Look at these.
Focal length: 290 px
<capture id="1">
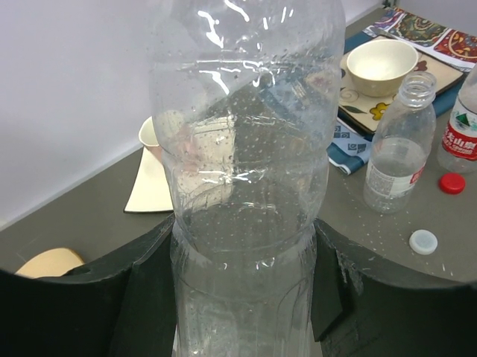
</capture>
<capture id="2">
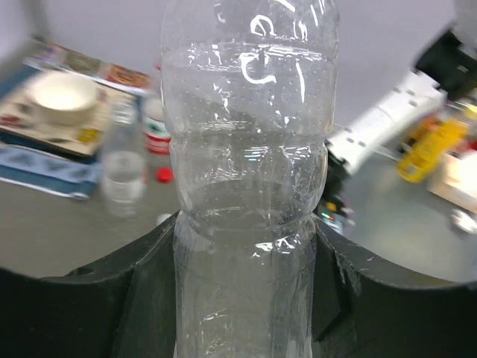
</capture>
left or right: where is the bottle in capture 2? left
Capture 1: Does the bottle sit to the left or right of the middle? right
